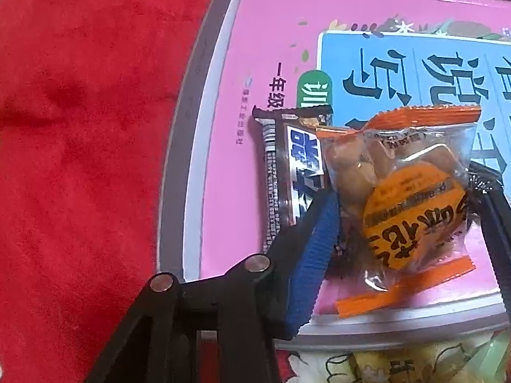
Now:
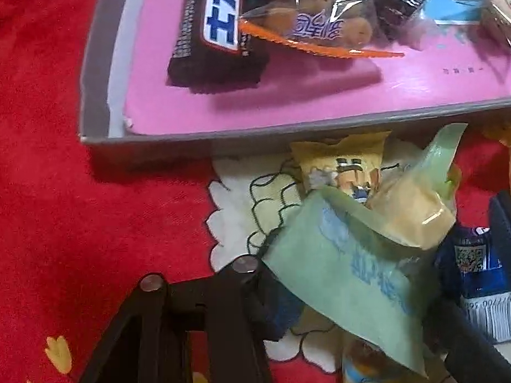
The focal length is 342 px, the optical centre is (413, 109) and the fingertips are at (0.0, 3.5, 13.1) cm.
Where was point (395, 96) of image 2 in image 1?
[460, 282]
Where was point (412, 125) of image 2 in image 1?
[478, 328]
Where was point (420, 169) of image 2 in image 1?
[473, 366]
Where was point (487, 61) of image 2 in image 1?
out of view
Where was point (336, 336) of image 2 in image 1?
out of view
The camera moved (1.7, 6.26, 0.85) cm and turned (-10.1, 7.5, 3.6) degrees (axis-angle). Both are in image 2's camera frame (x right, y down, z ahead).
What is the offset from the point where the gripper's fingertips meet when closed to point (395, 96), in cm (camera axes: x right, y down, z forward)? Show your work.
In image 1: (460, 282)
Lens distortion: too large to triangulate
Depth ~ 15.7 cm
Right of the camera = (x - centre x) * depth / focal length = (395 - 413) * 15.7 / 342 = -0.8 cm
Down from the camera = (y - centre y) * depth / focal length = (96 - 109) * 15.7 / 342 = -0.6 cm
From the fingertips = (right, down, depth) - fingertips = (-0.8, -0.6, 15.7) - (0.0, 3.5, 13.1) = (-0.8, -4.1, 2.6) cm
Between the fingers? no
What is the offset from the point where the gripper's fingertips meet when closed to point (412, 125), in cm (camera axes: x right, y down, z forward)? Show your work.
In image 1: (478, 328)
Lens distortion: too large to triangulate
Depth ~ 13.1 cm
Right of the camera = (x - centre x) * depth / focal length = (412 - 413) * 13.1 / 342 = 0.0 cm
Down from the camera = (y - centre y) * depth / focal length = (125 - 109) * 13.1 / 342 = 0.6 cm
From the fingertips = (right, down, depth) - fingertips = (0.0, 0.6, 13.1) - (0.0, 3.5, 13.1) = (0.0, -2.9, 0.0) cm
Between the fingers? no
